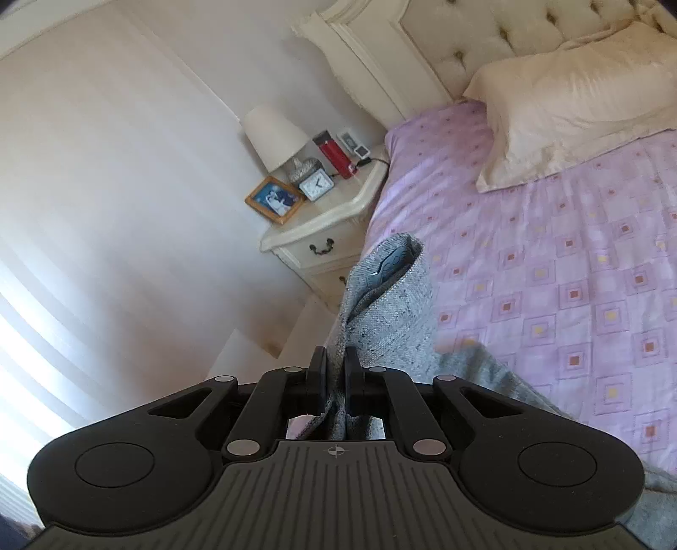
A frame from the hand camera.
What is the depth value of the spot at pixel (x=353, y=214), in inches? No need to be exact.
35 in
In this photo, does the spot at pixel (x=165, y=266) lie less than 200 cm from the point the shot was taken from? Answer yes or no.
yes
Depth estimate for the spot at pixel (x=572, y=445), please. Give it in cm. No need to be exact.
5 cm
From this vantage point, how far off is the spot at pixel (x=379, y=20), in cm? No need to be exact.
69 cm
